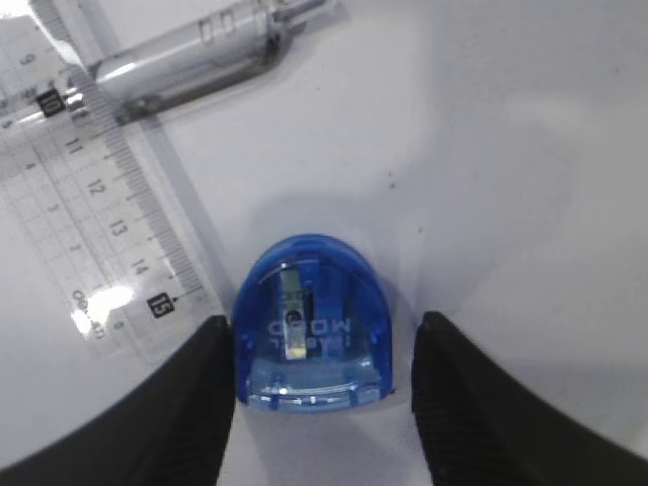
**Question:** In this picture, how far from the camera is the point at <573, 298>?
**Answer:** Approximately 12.8 centimetres

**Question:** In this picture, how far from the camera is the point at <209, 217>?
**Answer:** Approximately 12.3 centimetres

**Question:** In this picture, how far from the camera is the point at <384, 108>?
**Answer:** Approximately 12.1 centimetres

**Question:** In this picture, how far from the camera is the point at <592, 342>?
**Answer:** Approximately 13.0 centimetres

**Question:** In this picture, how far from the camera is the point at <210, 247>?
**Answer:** Approximately 12.4 centimetres

